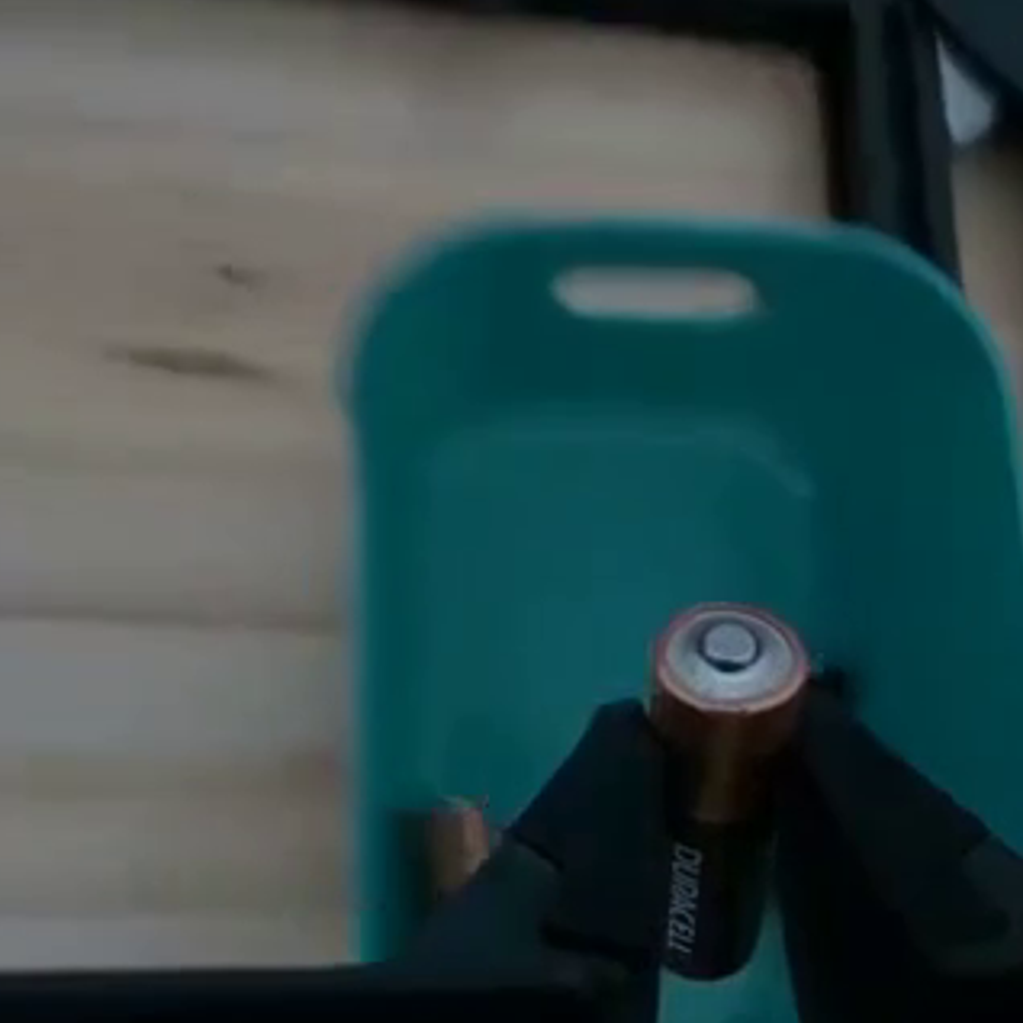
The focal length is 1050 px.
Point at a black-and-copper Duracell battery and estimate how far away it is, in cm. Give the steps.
Location: (731, 657)
Edge pixels: (671, 966), (742, 607)
Size in pixels = sqrt((742 - 671)^2 + (966 - 607)^2) = 366 px
Real size ≈ 3.6 cm
Distance from the camera = focal length * real size / size in pixels = 1050 * 3.6 / 366 = 10.3 cm
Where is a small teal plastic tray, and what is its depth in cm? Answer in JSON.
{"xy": [632, 464], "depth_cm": 21.1}
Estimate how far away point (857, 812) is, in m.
0.079
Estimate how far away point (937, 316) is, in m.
0.170
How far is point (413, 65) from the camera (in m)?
0.224
